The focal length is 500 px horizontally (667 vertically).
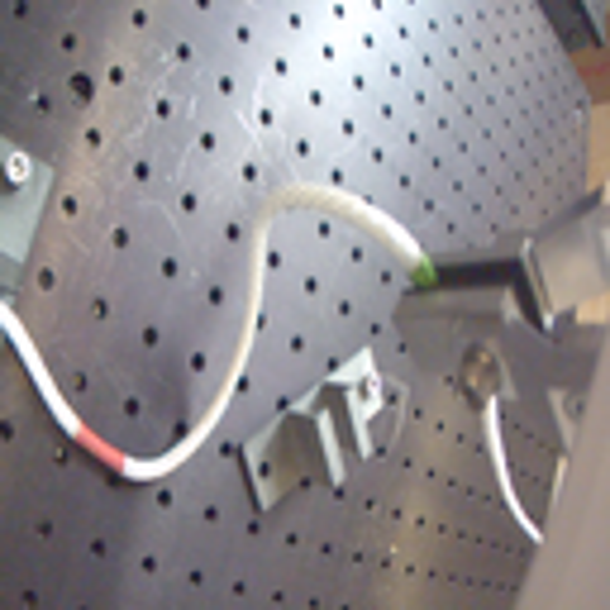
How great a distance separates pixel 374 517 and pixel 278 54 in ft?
0.672

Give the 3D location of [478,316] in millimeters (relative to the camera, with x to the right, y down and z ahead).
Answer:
(36, 1, 103)

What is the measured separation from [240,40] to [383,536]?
23.2 cm

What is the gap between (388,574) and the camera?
29.5cm

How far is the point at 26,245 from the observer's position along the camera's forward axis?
17.4cm

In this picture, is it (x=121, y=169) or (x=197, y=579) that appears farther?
(x=197, y=579)

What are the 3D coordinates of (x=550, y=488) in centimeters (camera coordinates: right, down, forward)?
(22.8, 12.8, 42.7)

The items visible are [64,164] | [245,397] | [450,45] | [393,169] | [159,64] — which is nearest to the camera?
[64,164]

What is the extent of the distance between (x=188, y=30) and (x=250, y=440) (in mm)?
151

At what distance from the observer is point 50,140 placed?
184 millimetres

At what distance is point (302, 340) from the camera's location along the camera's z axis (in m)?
0.259

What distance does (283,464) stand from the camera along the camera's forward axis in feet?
0.809

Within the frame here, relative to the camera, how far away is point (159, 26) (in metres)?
0.211

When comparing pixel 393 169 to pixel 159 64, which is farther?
pixel 393 169

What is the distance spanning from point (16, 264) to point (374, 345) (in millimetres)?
192

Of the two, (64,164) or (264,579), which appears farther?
(264,579)

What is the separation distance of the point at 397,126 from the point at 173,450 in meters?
0.197

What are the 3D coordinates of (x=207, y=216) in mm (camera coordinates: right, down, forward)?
(-47, -32, 227)

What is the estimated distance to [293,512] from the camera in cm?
25.4

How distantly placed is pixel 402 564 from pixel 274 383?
13.5 cm

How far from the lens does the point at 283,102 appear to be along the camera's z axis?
252mm

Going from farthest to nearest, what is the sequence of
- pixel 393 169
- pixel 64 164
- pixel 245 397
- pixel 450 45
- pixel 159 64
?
pixel 450 45 → pixel 393 169 → pixel 245 397 → pixel 159 64 → pixel 64 164

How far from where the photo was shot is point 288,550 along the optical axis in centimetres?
25.2
